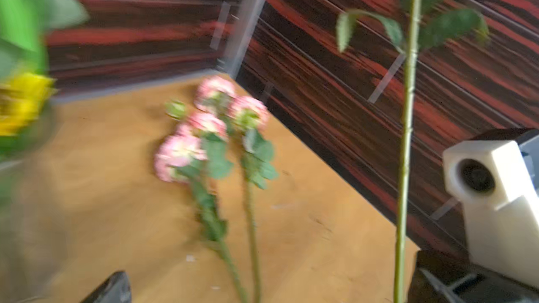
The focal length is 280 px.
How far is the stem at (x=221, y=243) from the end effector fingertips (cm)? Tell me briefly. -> 30.1 centimeters away.
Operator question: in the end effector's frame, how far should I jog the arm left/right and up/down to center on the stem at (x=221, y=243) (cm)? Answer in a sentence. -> You'd move 5.5 centimeters to the left and 21.4 centimeters down.
